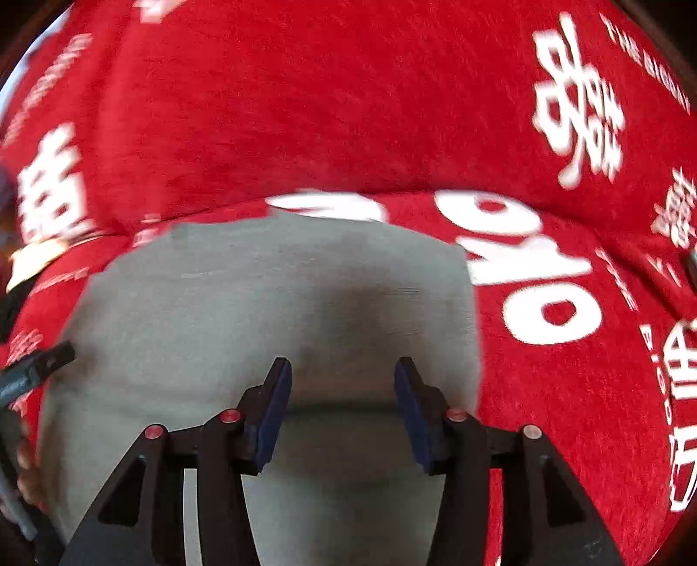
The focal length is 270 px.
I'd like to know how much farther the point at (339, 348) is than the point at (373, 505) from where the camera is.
5.9 centimetres, approximately.

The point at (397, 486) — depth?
10.9 centimetres or so.

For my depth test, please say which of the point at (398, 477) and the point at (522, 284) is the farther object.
The point at (522, 284), by depth.

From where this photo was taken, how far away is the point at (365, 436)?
Depth: 12.7 centimetres.

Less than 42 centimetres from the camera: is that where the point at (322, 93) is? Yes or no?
yes

